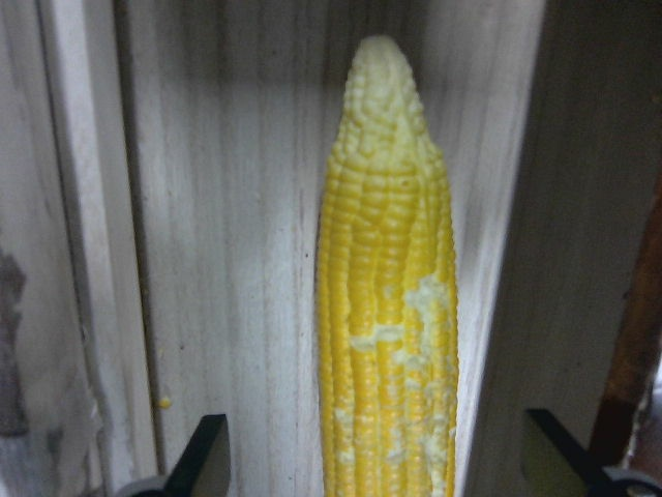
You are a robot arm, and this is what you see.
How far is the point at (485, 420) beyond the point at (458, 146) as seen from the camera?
4.4 cm

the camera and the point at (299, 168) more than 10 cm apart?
yes

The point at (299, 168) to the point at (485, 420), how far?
14.6 cm

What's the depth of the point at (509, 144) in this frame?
18.2 cm

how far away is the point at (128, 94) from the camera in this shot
15.7 cm

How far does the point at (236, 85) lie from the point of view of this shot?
16.1 cm

